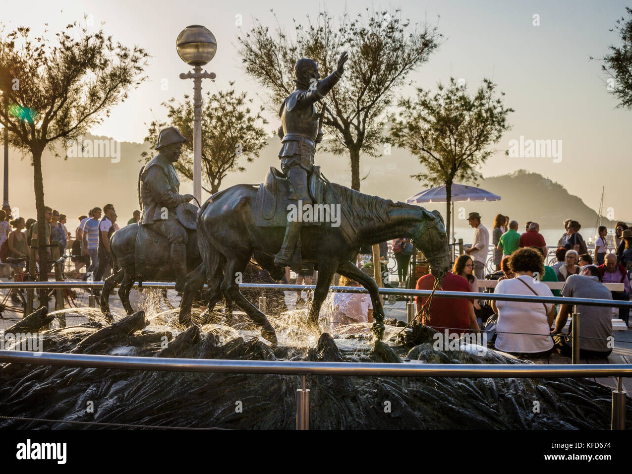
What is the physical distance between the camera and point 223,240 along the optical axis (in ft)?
20.6

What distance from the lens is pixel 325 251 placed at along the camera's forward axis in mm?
5871

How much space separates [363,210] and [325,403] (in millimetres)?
1998

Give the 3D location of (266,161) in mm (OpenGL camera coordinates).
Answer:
(-4879, 7469, -63858)

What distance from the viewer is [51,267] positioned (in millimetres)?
14043

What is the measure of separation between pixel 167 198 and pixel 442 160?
52.1ft

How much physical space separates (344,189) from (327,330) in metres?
1.68

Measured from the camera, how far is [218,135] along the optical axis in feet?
85.1

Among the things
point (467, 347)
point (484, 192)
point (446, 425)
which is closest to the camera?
point (446, 425)

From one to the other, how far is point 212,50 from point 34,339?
5989mm

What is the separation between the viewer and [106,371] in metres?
5.13

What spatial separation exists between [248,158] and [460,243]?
14.8 metres

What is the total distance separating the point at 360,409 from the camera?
14.7 ft

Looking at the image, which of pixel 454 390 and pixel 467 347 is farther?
pixel 467 347

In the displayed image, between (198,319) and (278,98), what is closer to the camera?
(198,319)

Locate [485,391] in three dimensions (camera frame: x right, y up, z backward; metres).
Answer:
(1.24, -1.13, -4.70)

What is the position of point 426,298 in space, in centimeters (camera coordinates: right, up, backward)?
(120, -67, -697)

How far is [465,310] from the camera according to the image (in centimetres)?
665

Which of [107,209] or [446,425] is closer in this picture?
[446,425]

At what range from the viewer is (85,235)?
15.1m

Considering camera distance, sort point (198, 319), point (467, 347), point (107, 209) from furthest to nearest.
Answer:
point (107, 209) → point (198, 319) → point (467, 347)

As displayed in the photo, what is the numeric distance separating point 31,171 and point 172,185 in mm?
9324

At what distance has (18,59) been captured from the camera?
45.0ft
